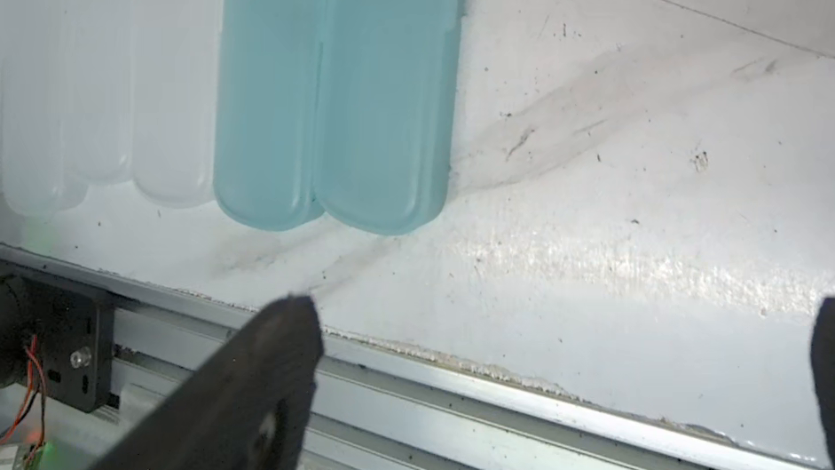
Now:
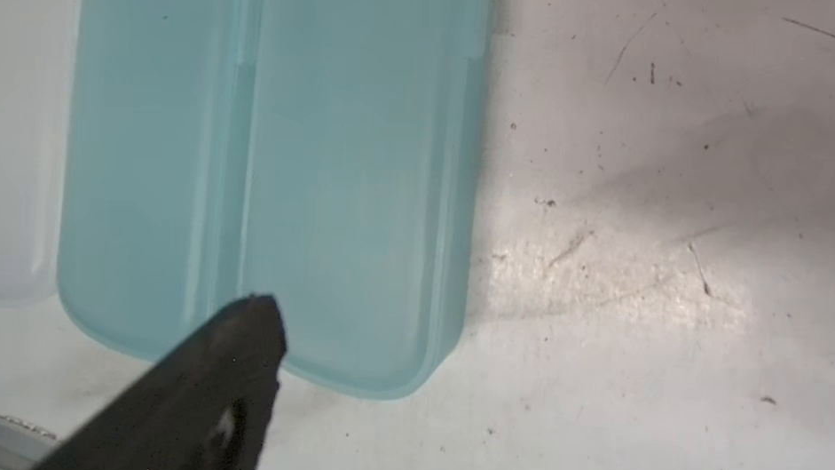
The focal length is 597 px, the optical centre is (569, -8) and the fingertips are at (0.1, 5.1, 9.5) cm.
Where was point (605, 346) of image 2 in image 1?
[543, 199]
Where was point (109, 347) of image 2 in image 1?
[250, 227]
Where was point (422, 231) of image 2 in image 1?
[419, 137]
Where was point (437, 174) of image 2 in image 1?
[427, 103]
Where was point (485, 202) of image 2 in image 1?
[464, 117]
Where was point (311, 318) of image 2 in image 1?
[360, 195]
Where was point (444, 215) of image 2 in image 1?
[431, 127]
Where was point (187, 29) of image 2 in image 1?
[288, 22]
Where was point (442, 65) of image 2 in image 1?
[430, 36]
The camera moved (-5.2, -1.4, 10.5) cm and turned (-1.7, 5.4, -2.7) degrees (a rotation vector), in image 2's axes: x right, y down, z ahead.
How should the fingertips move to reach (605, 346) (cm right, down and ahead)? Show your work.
Match in image 1: (543, 199)
Lens distortion: small
Corrected for the turn = (543, 199) rotated by (1.7, -5.4, 2.7) degrees = (477, 178)
Parallax in y = 178 − 346 = -168 px
Pixels from centre = 178 − (-8) = 186 px
Depth = (focal length × move down − pixels from centre × move ahead) / parallax = (597 × (-1.4) − 186 × 10.5) / (-168) = (-835.8 − 1953) / (-168) = -2788.8 / (-168) = 16.6 cm
Right of the camera ≈ 1.0 cm
Down from the camera ≈ 9.2 cm
Offset = (right, down, depth) − fingertips = (1.0, 9.2, 16.6) − (0.1, 5.1, 9.5) = (0.9, 4.1, 7.1) cm
Between the fingers? no
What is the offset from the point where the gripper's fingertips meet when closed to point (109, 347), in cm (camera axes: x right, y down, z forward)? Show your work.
Match in image 1: (250, 227)
Lens distortion: small
Corrected for the turn = (250, 227) rotated by (1.7, -5.4, 2.7) degrees = (167, 202)
Parallax in y = 202 − 347 = -145 px
Pixels from centre = 202 − (-8) = 210 px
Depth = (focal length × move down − pixels from centre × move ahead) / parallax = (597 × (-1.4) − 210 × 10.5) / (-145) = (-835.8 − 2205) / (-145) = -3040.8 / (-145) = 21.0 cm
Right of the camera ≈ -16.2 cm
Down from the camera ≈ 11.7 cm
Offset = (right, down, depth) − fingertips = (-16.2, 11.7, 21.0) − (0.1, 5.1, 9.5) = (-16.3, 6.6, 11.5) cm
Between the fingers? no
